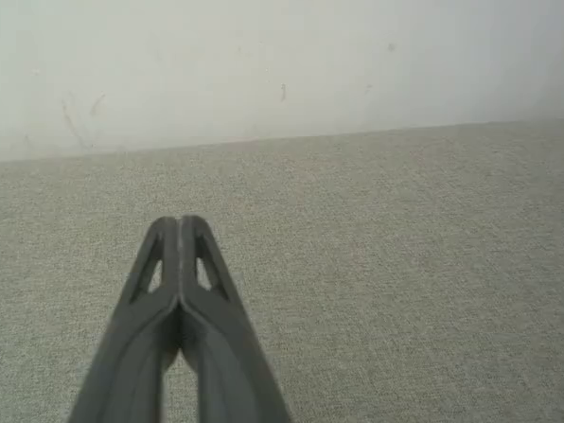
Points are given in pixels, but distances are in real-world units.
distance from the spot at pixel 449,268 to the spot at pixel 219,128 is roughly 36.3 centimetres
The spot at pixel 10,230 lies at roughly 32.3 centimetres from the camera.
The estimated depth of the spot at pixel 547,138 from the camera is 45.3 centimetres.
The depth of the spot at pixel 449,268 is 31.2 centimetres.
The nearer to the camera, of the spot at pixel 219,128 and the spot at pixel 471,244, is the spot at pixel 471,244.
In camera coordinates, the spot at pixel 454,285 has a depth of 30.1 centimetres.
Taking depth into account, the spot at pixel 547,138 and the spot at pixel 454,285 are 23.0 centimetres apart.
